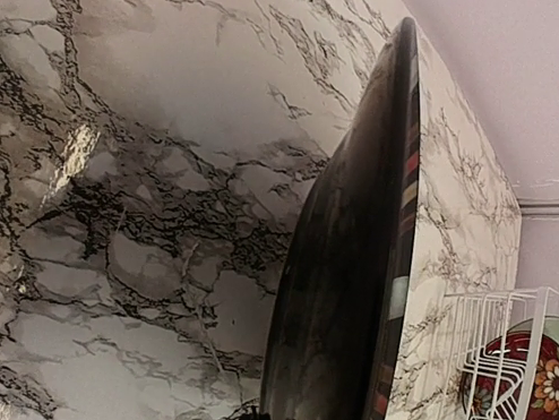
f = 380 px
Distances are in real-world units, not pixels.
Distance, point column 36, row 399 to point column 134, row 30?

16.8cm

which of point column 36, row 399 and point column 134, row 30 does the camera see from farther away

point column 134, row 30

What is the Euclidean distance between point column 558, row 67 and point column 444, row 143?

20.1cm

